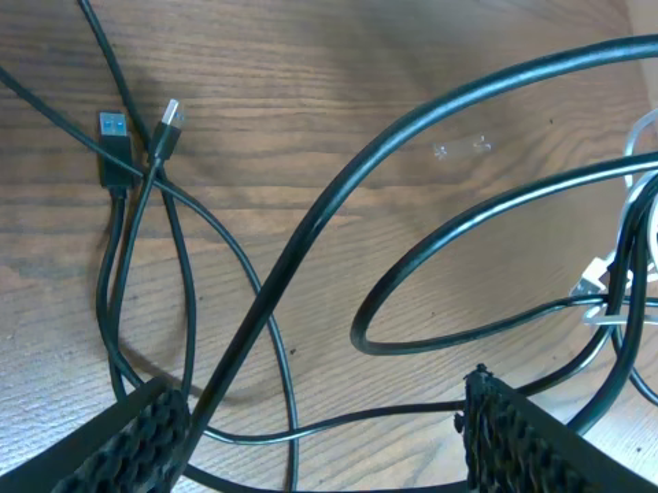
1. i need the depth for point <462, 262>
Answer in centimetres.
From the viewpoint of this photo, point <462, 262> is 38.4 centimetres away.
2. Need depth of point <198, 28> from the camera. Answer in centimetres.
Point <198, 28> is at a depth of 26.9 centimetres.
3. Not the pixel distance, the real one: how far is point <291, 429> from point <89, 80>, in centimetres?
Straight-line distance, point <291, 429> to point <89, 80>: 22.6 centimetres.
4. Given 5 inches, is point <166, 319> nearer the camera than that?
Nope.
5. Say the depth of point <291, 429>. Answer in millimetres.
The estimated depth of point <291, 429> from the camera is 270 millimetres.
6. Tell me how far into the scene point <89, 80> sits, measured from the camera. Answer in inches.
Measured from the camera, point <89, 80> is 9.1 inches away.
